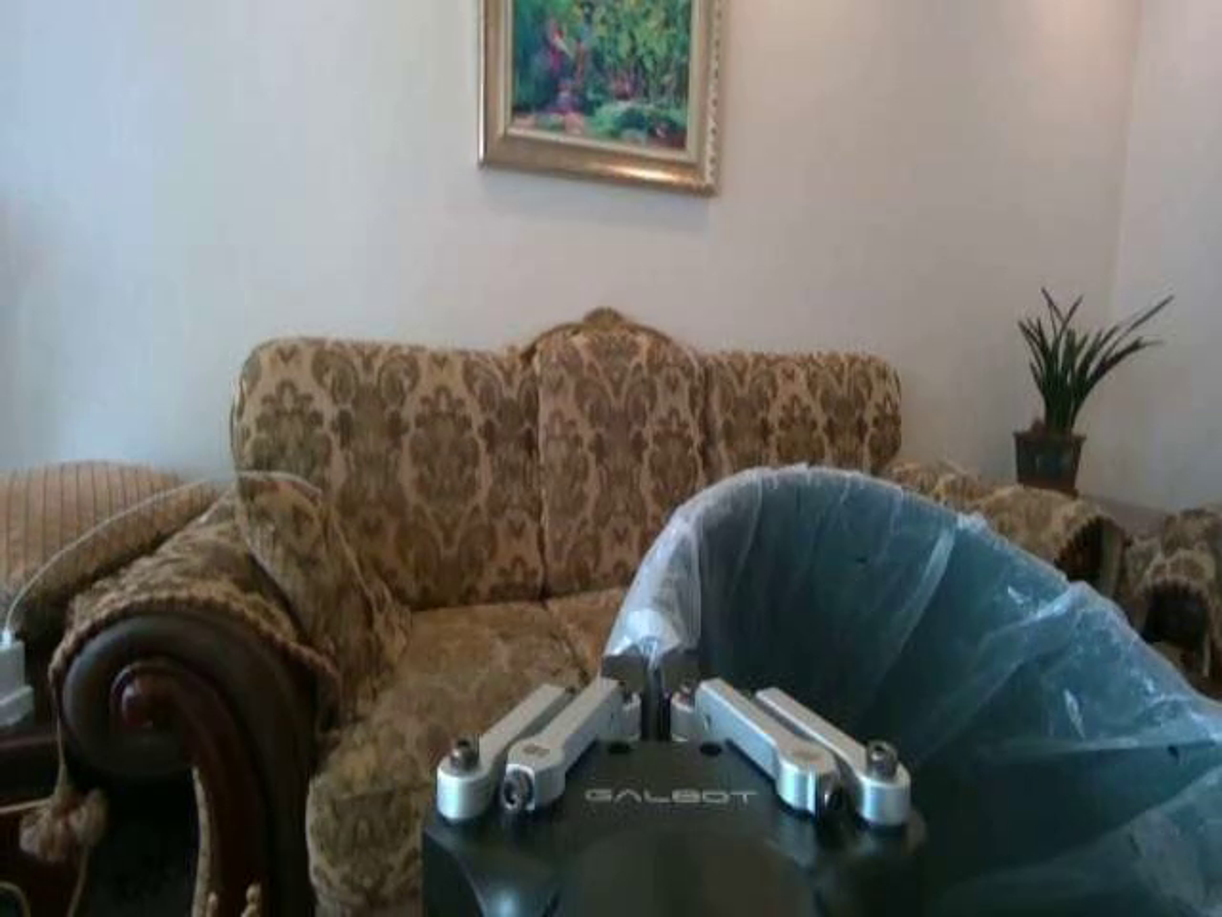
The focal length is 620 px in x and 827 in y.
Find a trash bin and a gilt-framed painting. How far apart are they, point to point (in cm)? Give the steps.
Trash bin: at (1062, 753), depth ≈ 26.7 cm
Gilt-framed painting: at (596, 86), depth ≈ 198.1 cm
Offset in the image plane ≈ 103.4 cm
Depth offset = 198.1 − 26.7 = 171.4 cm
Straight-line distance = √(offset in the image plane² + depth offset²) = √(103.4² + 171.4²) = 200.2 cm
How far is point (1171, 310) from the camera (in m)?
2.879
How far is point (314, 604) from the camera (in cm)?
108.9
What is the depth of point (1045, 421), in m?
2.656
